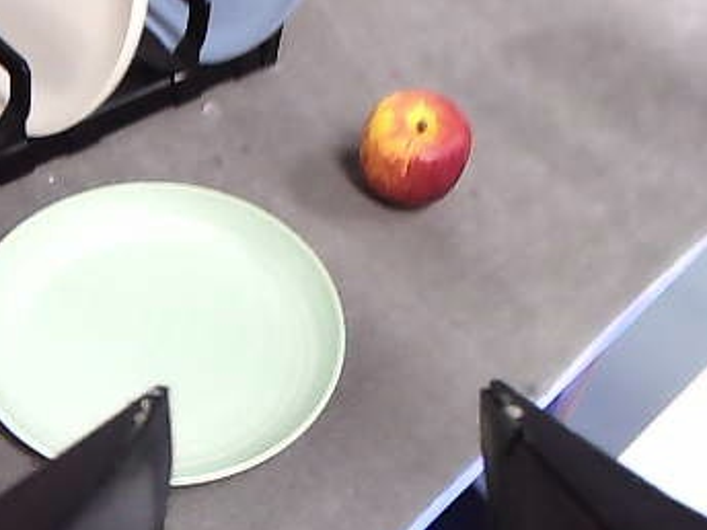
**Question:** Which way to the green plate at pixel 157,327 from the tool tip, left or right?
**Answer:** Left

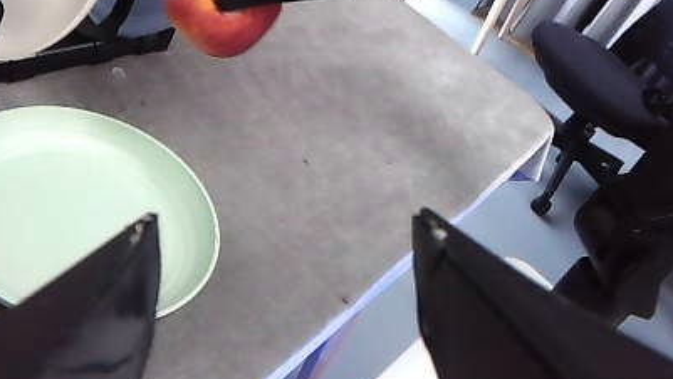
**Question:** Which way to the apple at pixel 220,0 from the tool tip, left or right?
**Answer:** Left

